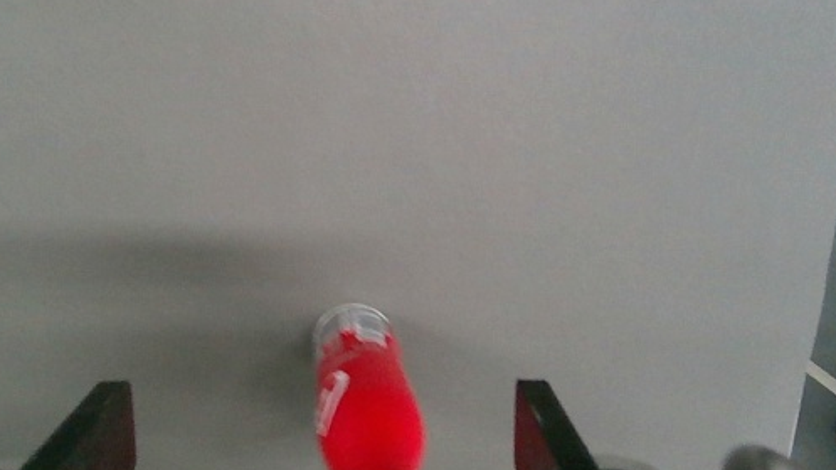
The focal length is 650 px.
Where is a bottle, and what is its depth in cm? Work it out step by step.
Position in the image: (367, 423)
Opposite edges: (322, 453), (424, 428)
Size in pixels = sqrt((424 - 322)^2 + (453 - 428)^2) = 105 px
True size ≈ 4.8 cm
Depth = focal length * true size / size in pixels = 650 * 4.8 / 105 = 29.7 cm
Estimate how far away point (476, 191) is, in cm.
40.8
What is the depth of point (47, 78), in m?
0.370
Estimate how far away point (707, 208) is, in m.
0.427
